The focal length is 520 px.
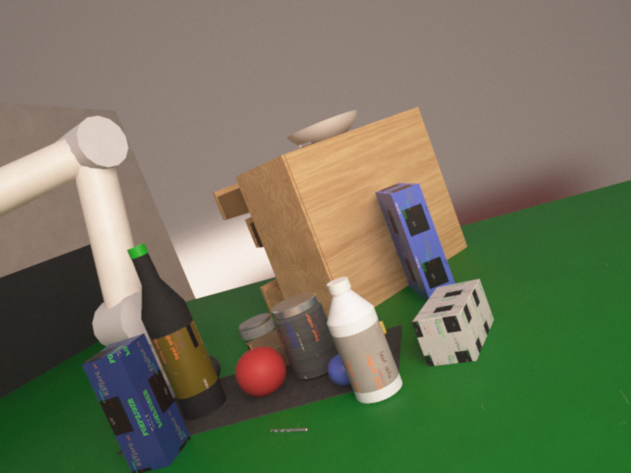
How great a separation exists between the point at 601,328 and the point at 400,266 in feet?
1.725

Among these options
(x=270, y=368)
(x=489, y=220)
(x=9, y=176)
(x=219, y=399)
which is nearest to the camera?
(x=270, y=368)

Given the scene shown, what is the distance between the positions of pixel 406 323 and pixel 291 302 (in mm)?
222

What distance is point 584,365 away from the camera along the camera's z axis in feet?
1.955

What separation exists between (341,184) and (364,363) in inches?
19.15

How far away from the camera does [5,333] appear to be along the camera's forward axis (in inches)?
67.04

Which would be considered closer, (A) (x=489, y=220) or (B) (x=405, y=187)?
(B) (x=405, y=187)

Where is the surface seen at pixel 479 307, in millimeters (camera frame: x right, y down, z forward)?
(239, 103, 765)

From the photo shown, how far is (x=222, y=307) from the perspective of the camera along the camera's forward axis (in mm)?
1721

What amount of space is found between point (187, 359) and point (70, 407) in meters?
0.568

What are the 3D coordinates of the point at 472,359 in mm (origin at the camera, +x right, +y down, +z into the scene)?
(211, 166, 703)

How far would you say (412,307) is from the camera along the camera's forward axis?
1010mm

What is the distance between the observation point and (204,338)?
139.3 centimetres

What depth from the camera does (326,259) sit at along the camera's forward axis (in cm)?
104.2

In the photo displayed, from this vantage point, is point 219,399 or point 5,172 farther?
point 5,172

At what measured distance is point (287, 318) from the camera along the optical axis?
2.716ft

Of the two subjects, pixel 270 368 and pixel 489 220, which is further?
pixel 489 220

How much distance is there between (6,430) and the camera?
1248 millimetres

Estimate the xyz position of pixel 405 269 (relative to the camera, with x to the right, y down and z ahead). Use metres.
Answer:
(0.190, 0.070, 1.114)

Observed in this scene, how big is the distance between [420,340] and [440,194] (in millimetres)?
599

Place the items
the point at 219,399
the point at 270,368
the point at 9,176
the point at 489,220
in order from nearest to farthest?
the point at 270,368 < the point at 219,399 < the point at 9,176 < the point at 489,220

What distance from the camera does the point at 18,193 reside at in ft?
3.116

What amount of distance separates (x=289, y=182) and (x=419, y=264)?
0.966ft
